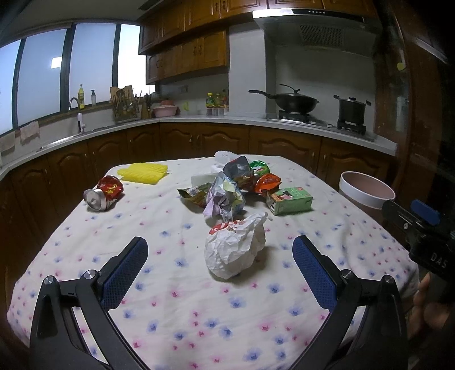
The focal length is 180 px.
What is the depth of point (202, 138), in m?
1.30
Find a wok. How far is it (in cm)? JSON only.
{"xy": [296, 102], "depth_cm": 102.6}
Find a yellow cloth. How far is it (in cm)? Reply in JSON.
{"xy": [144, 172], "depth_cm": 47.3}
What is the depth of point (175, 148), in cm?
148.3
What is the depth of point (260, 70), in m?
1.12
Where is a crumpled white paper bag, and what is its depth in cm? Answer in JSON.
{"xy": [235, 249], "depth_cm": 18.3}
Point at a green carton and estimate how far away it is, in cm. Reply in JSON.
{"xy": [291, 200], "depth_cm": 30.7}
